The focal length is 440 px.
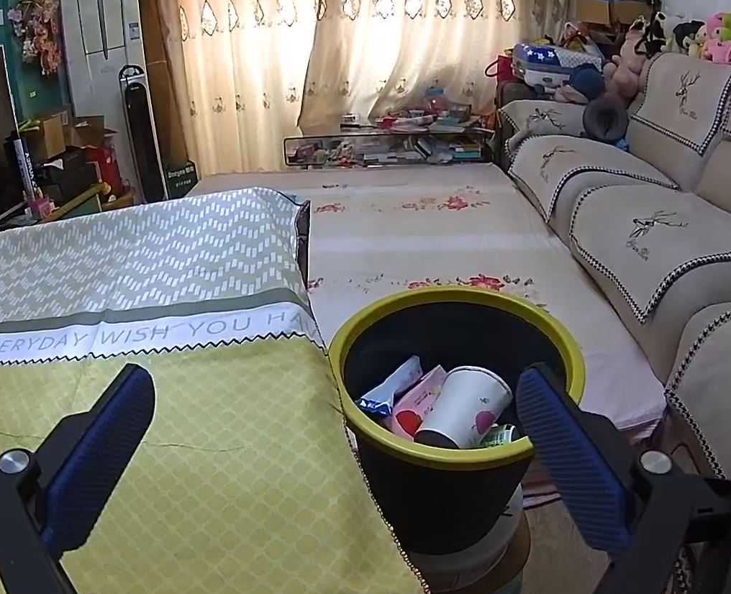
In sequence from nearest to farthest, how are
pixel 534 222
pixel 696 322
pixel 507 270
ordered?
pixel 696 322, pixel 507 270, pixel 534 222

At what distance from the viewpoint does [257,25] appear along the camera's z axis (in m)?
2.42

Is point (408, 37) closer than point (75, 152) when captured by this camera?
No

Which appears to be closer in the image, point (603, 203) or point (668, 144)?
point (603, 203)

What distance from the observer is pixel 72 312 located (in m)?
0.38

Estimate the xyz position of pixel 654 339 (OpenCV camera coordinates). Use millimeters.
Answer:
(711, 123, 921)

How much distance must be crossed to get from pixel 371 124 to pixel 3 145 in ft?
7.16

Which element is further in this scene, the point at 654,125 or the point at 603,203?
the point at 654,125

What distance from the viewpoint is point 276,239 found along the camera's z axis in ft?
1.60

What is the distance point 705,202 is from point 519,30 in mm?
1882

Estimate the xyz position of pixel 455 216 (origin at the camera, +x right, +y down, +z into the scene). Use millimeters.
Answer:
(389, -340, 1848)

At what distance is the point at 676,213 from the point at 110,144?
2780mm

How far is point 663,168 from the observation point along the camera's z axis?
5.038 ft

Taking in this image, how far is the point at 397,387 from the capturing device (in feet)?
1.46

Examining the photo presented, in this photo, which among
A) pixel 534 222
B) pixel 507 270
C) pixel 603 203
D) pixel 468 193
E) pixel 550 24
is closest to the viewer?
pixel 603 203

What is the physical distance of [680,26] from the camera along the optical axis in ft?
4.67

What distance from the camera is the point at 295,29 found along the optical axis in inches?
96.44

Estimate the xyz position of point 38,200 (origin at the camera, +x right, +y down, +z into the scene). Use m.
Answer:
(-1.551, -0.415, 1.650)

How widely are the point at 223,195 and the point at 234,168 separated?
256.2 cm

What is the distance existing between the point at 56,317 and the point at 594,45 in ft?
9.44

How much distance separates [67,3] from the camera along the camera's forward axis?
67.79 inches

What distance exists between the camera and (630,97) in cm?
185.3

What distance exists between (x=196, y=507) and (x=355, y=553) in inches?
3.63
